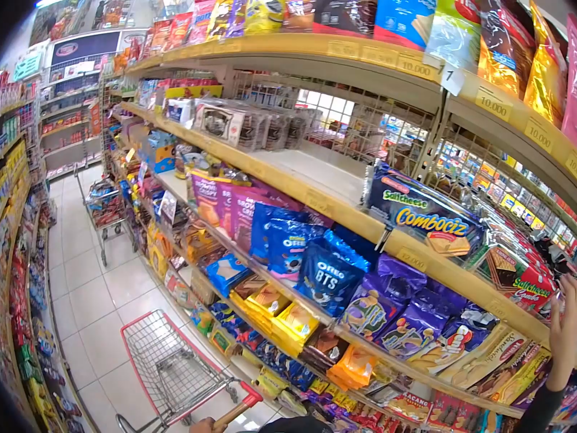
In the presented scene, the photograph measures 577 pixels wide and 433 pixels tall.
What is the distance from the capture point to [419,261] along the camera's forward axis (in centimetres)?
27.9

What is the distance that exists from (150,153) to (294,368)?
1.028 metres

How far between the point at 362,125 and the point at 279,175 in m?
0.395

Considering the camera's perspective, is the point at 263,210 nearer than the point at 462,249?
No

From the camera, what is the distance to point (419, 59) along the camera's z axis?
191 millimetres

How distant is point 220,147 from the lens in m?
0.475

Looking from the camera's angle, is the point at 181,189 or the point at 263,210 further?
the point at 181,189

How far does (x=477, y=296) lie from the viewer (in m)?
0.225

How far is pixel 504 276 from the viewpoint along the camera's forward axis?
191mm

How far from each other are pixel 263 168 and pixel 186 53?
17.72 inches

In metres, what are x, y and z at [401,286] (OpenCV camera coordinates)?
(0.188, 0.117, 0.325)

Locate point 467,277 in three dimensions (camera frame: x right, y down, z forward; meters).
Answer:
(0.257, 0.088, 0.234)

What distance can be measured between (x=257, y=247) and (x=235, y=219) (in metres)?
0.092

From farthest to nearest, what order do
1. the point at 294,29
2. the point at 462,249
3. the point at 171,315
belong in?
the point at 171,315 → the point at 294,29 → the point at 462,249

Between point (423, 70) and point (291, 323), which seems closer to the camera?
point (423, 70)

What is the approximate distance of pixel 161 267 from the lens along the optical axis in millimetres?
1134

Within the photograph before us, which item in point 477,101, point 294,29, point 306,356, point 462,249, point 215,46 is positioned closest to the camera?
point 477,101

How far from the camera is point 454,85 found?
0.177 m

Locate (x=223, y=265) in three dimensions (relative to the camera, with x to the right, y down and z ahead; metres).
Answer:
(-0.207, 0.156, 0.674)

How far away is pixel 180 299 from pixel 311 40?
4.204 ft

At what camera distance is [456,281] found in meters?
0.245

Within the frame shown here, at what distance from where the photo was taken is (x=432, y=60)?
0.179 m

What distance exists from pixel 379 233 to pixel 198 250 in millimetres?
658
